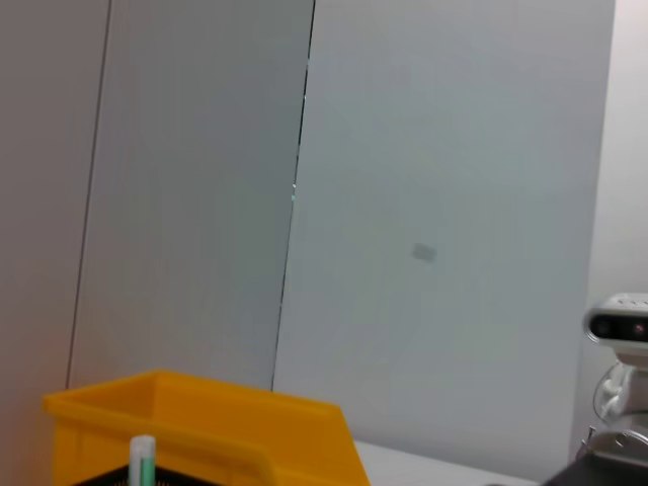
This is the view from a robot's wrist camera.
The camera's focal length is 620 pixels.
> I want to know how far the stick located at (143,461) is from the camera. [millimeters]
361 mm
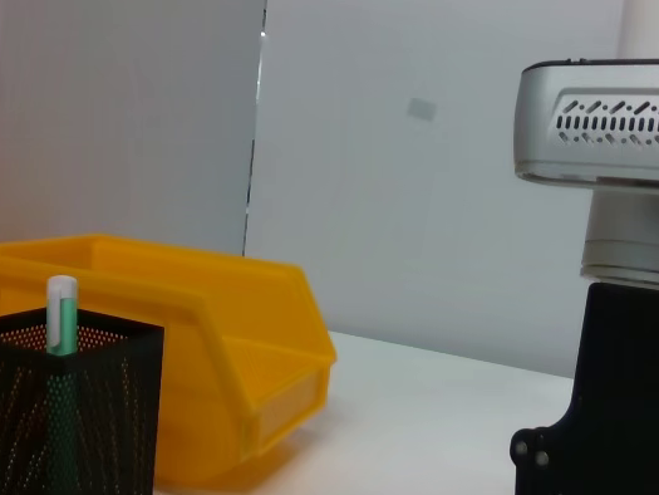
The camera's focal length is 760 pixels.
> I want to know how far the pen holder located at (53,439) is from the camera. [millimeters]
329 mm
